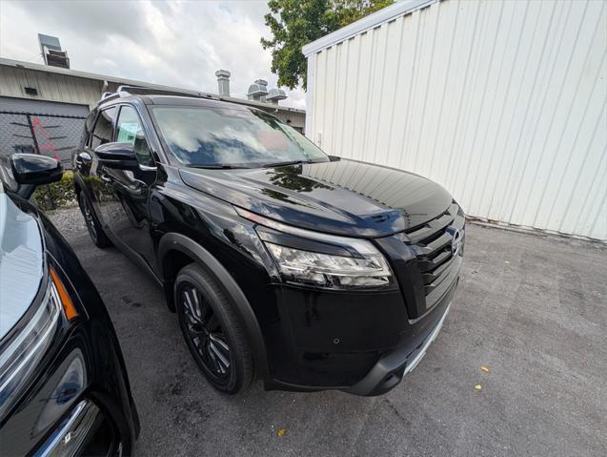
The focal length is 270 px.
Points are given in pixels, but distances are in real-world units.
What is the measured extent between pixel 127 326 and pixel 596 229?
238 inches

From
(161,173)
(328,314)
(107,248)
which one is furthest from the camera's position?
(107,248)

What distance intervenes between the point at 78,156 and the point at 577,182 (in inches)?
264

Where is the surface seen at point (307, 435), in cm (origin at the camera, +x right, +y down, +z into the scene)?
(2, 109, 144)

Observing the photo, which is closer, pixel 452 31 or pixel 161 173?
pixel 161 173

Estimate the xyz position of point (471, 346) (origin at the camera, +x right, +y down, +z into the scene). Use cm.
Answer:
(127, 90, 207)

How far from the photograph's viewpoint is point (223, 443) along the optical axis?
4.55 ft

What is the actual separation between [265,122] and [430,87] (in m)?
3.77

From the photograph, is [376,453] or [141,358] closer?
[376,453]

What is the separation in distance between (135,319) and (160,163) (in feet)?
4.61

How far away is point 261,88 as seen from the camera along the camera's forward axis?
14969 mm

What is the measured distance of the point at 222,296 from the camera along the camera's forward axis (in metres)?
1.37

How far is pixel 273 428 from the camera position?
4.81ft

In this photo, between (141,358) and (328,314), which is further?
(141,358)

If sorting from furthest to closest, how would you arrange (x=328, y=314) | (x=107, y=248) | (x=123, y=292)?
(x=107, y=248)
(x=123, y=292)
(x=328, y=314)

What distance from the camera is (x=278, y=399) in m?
1.62

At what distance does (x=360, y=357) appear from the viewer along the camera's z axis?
3.80 feet

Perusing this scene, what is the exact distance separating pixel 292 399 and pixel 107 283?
2307mm

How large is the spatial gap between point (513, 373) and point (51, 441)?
2399 millimetres

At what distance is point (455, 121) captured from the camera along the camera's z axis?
469 centimetres

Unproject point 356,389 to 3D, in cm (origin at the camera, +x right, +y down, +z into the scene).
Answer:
(23, 70, 119)

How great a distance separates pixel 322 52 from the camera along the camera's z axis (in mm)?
6105

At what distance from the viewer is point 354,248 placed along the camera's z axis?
1126mm
